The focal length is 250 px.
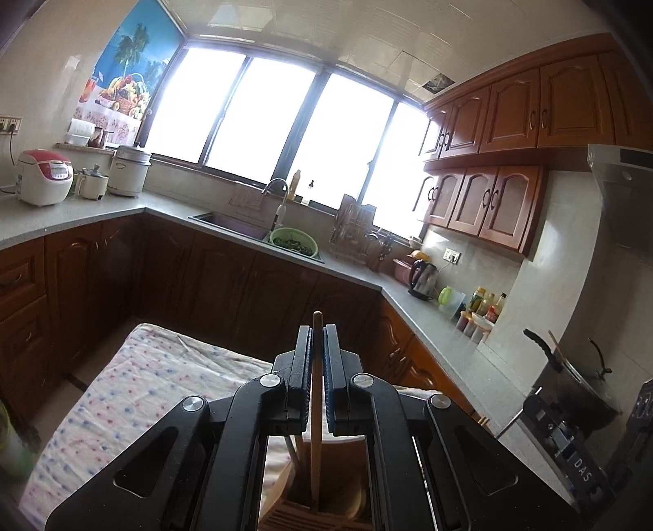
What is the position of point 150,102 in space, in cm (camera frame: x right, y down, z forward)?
(-140.5, -142.5, 147.1)

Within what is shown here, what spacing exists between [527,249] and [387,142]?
1.510 m

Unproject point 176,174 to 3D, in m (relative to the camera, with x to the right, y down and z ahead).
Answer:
(-1.064, -0.723, 1.648)

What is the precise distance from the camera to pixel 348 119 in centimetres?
181.0

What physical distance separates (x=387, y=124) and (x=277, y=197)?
44.54 inches

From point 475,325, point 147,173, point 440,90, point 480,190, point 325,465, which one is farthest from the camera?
point 147,173

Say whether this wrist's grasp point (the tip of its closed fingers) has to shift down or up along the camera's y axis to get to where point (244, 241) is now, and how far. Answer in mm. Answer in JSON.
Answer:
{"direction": "up", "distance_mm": 170}

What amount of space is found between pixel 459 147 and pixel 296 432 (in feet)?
5.296

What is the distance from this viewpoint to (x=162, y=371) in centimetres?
35.9

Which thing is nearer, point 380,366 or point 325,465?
point 325,465

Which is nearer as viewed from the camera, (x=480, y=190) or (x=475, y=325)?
(x=475, y=325)

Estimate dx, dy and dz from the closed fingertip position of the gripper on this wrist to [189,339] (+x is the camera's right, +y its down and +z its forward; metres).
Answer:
(-0.258, 0.114, 0.335)

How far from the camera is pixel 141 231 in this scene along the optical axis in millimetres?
1170

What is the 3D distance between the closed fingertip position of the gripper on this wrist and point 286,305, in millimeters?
1250

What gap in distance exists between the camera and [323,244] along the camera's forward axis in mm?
1832

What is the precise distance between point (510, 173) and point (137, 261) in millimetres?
2057

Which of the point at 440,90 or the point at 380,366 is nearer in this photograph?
the point at 380,366

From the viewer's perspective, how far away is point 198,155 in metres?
1.773

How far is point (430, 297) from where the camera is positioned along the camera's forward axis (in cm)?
148.0

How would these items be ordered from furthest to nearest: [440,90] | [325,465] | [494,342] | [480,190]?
[440,90]
[480,190]
[494,342]
[325,465]

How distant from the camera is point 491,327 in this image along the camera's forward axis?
0.898 metres

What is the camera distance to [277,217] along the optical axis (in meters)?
1.631

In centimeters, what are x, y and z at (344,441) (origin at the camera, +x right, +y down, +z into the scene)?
(2.9, 16.4, 19.7)

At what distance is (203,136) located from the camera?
5.687ft

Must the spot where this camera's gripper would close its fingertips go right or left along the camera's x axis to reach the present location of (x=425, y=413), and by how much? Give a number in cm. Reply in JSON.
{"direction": "right", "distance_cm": 3.2}

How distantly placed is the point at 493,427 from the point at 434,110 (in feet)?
6.802

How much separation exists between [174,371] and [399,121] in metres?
2.285
